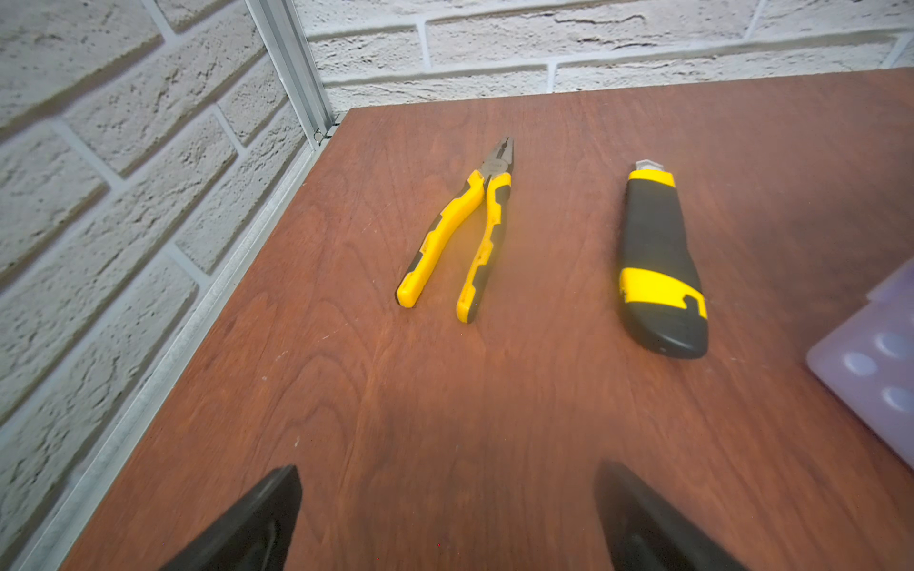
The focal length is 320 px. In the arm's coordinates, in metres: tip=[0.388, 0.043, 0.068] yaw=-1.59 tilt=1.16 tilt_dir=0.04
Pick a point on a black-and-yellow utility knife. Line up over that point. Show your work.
Black-and-yellow utility knife: pixel (664, 310)
Where the gripper would land: (469, 504)
Gap right in the picture ≈ 0.104 m
Gap up in the picture ≈ 0.073 m
Picture right, in the arm's axes = (cos(yaw), sin(yaw)) = (cos(-1.59), sin(-1.59)) = (-0.019, -1.000)
Picture up, in the arm's axes = (-sin(yaw), cos(yaw)) = (1.000, -0.019)
Move = gap right × picture right + gap up × picture up = 0.104 × (-0.019, -1.000) + 0.073 × (1.000, -0.019) = (0.071, -0.105) m
New position = tip + move = (0.388, 0.043) + (0.071, -0.105) = (0.459, -0.062) m
Distance to move = √(0.071² + (-0.105)²) = 0.127 m
Lined up to begin with (within 0.02 m)? 0.127 ≥ 0.02, so no
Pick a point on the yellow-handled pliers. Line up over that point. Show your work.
Yellow-handled pliers: pixel (487, 185)
Where the gripper would land: (469, 504)
Gap right in the picture ≈ 0.023 m
Gap up in the picture ≈ 0.187 m
Picture right, in the arm's axes = (cos(yaw), sin(yaw)) = (cos(-1.59), sin(-1.59)) = (-0.019, -1.000)
Picture up, in the arm's axes = (-sin(yaw), cos(yaw)) = (1.000, -0.019)
Move = gap right × picture right + gap up × picture up = 0.023 × (-0.019, -1.000) + 0.187 × (1.000, -0.019) = (0.187, -0.027) m
New position = tip + move = (0.388, 0.043) + (0.187, -0.027) = (0.575, 0.016) m
Distance to move = √(0.187² + (-0.027)²) = 0.189 m
Lined up to begin with (within 0.02 m)? 0.189 ≥ 0.02, so no
